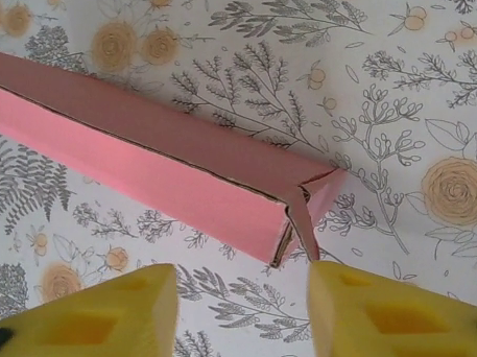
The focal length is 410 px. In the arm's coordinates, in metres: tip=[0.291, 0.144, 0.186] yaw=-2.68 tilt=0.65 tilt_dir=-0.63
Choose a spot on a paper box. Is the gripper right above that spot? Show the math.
Paper box: at (249, 193)
Going straight down, the gripper lands at: (280, 253)
Error right in the picture: about -0.009 m
Error up in the picture: about 0.019 m
Picture right, in the arm's axes = (cos(yaw), sin(yaw)) = (cos(-2.68), sin(-2.68)) = (-0.895, -0.445)
Picture up, in the arm's axes = (-sin(yaw), cos(yaw)) = (0.445, -0.895)
Move = error right * picture right + error up * picture up = -0.009 * (-0.895, -0.445) + 0.019 * (0.445, -0.895) = (0.017, -0.013) m
Goal = tip + move = (0.291, 0.144) + (0.017, -0.013) = (0.308, 0.131) m
Length of the move = sqrt(0.017^2 + (-0.013)^2) = 0.021 m
Lined up (within 0.02 m)? 0.021 >= 0.02, so no
